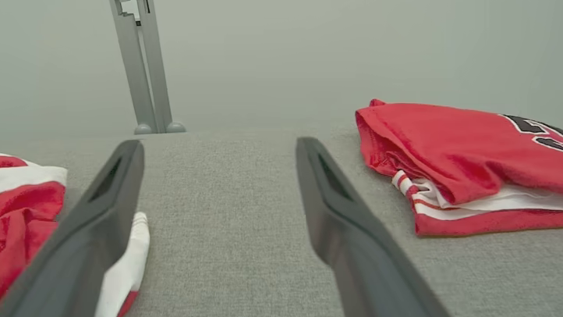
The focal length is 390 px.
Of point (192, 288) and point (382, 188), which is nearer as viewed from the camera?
point (192, 288)

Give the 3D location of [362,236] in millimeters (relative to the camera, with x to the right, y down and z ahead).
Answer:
(15, 15, 81)

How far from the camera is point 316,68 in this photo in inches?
29.64

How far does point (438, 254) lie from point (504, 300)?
0.044 m

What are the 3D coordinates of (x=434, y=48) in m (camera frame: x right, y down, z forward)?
(0.277, -0.203, 0.753)

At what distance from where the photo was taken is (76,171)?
385 millimetres

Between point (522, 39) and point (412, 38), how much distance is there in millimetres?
195

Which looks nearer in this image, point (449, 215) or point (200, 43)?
point (449, 215)

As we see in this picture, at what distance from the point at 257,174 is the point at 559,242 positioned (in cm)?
23.2

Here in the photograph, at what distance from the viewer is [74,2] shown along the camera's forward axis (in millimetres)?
638

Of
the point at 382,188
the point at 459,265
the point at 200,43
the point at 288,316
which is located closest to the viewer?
the point at 288,316

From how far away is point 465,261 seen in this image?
0.974 feet

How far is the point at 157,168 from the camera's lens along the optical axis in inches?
15.37

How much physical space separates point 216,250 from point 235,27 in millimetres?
508

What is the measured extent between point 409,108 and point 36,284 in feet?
1.382

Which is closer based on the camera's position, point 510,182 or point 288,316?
point 288,316

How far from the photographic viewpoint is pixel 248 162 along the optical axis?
1.315ft

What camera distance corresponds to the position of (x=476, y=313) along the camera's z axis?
0.263 metres

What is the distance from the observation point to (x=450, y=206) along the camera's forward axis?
31.9cm

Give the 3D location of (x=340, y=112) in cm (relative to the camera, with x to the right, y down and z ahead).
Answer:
(11.5, -9.4, 80.7)

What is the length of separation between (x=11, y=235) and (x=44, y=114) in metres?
0.654

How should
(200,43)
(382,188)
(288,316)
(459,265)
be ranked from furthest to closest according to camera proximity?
(200,43) > (382,188) > (459,265) > (288,316)

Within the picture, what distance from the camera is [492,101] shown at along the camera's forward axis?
2.700ft
